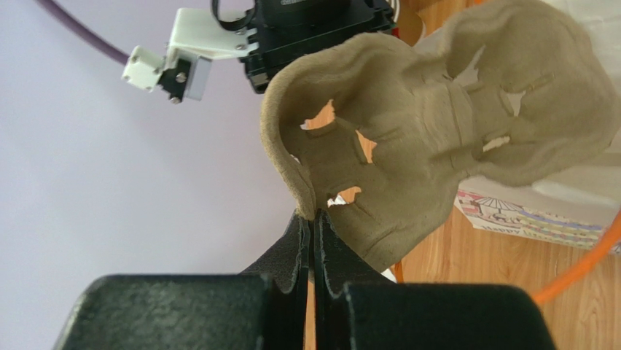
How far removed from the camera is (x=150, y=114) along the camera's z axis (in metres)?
0.646

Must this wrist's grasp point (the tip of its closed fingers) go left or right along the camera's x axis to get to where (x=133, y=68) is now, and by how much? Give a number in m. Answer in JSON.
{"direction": "left", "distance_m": 0.109}

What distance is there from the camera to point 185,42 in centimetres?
19.9

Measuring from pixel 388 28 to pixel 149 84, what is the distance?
6.00 inches

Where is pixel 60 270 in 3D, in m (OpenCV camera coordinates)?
(-0.467, 0.169, 0.570)

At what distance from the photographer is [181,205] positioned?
0.687 m

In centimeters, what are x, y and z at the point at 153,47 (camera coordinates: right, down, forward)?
(-33.1, -26.6, 63.7)

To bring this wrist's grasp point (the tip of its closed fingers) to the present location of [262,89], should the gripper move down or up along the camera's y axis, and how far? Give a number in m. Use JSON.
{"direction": "up", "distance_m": 0.076}

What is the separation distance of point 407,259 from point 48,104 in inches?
27.46

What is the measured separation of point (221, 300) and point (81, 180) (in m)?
0.700

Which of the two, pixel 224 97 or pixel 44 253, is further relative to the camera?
pixel 224 97

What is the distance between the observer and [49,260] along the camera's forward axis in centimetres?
56.1

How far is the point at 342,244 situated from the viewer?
0.328ft

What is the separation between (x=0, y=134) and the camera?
522 mm

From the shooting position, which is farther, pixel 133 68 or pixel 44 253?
pixel 44 253

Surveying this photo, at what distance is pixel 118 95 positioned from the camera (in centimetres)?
61.3

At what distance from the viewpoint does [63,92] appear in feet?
1.854

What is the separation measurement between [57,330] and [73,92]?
0.436 metres

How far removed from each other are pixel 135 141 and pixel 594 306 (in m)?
0.767

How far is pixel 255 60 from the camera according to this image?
0.186 meters

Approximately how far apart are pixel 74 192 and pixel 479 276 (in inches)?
27.87

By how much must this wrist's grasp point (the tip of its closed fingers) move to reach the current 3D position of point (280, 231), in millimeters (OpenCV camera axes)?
(-92, 122, 679)

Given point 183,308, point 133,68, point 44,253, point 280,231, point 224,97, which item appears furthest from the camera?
point 280,231

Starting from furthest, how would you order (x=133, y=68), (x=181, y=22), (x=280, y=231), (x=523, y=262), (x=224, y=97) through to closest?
(x=280, y=231), (x=224, y=97), (x=523, y=262), (x=181, y=22), (x=133, y=68)

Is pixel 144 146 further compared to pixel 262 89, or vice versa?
pixel 144 146

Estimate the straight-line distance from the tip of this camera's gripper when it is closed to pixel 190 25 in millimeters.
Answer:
157

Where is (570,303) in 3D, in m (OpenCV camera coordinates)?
(0.301, 0.149, 0.368)
